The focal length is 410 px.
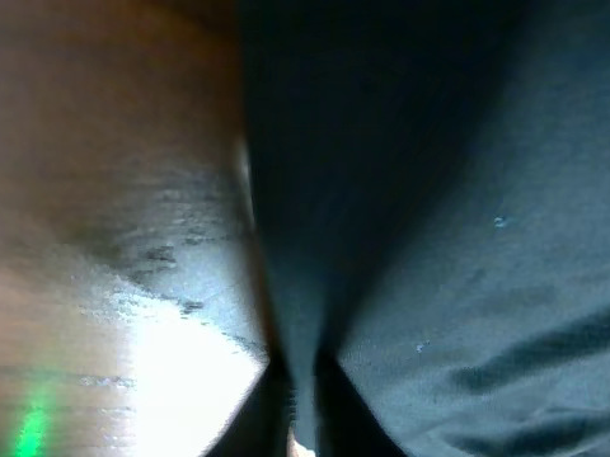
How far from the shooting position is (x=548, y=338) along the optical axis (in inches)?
4.15

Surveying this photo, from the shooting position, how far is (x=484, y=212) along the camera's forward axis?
2.65 inches

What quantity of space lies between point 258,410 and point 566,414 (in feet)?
0.499

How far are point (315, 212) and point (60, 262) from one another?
3.8cm

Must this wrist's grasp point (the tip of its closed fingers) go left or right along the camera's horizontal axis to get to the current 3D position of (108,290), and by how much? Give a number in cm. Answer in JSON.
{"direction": "left", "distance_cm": 3.0}

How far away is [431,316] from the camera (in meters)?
0.089

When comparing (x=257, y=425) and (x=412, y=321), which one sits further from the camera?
(x=412, y=321)

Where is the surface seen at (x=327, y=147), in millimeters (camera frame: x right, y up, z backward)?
(3, 10, -53)

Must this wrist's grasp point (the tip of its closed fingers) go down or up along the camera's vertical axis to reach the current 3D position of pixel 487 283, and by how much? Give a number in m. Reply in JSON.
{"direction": "up", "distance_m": 0.023}

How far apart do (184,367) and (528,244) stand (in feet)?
0.240

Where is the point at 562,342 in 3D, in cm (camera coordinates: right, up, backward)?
(6.7, -3.0, -10.7)

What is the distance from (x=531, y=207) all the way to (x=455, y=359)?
0.054 meters

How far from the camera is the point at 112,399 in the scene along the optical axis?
93 mm

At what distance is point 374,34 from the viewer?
4.4cm

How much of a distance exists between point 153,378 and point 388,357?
5.5 centimetres

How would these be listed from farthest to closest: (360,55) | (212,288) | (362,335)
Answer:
(362,335) > (212,288) > (360,55)

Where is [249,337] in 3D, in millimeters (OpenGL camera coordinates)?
(-11, -22, -84)

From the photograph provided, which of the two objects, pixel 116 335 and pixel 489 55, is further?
pixel 116 335

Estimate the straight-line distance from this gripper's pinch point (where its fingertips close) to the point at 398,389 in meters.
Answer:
0.036

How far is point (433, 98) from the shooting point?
50 millimetres

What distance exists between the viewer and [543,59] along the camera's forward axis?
49 millimetres

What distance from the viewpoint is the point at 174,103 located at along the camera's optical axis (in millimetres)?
46

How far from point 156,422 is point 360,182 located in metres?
0.087

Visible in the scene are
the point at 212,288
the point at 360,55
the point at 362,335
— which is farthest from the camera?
the point at 362,335

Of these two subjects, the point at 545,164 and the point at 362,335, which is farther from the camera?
the point at 362,335

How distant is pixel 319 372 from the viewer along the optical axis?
83 mm

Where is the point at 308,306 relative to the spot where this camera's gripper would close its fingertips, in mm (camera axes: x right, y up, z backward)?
(2, 19, 16)
